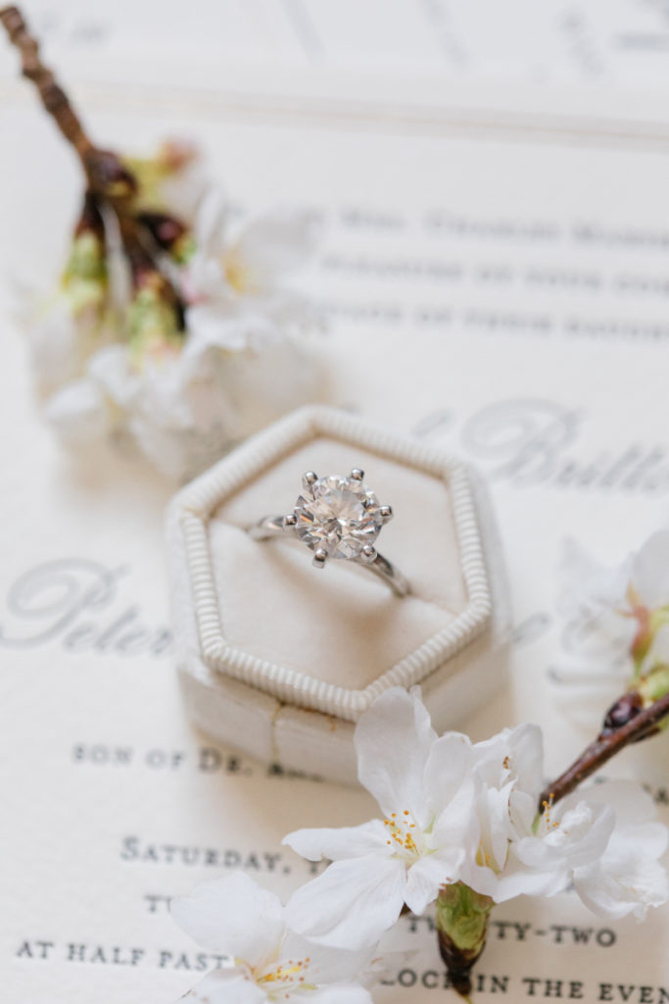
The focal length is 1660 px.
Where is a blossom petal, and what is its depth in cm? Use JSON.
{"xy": [396, 751], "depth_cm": 21.3}
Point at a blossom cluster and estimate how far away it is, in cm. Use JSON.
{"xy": [176, 321], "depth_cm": 26.1}
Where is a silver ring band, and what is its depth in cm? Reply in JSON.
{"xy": [373, 565], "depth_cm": 21.8}
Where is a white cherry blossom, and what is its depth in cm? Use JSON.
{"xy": [392, 837], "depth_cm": 20.9}
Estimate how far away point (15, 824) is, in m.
0.233
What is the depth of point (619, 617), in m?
0.235
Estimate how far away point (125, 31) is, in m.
0.321
